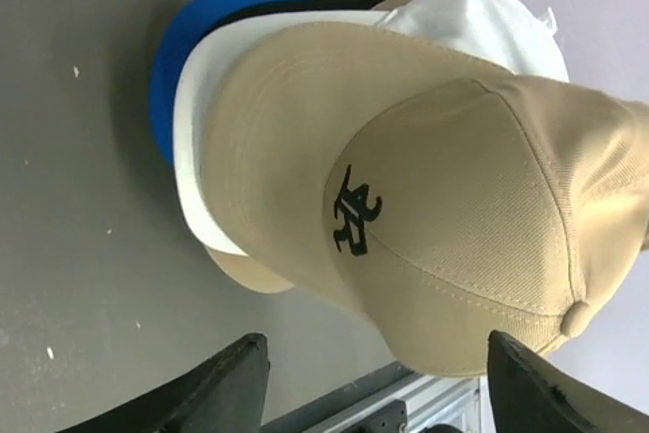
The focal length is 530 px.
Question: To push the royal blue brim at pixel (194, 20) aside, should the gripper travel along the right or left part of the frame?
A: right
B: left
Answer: B: left

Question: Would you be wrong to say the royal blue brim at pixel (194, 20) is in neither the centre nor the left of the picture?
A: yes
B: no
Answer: A: yes

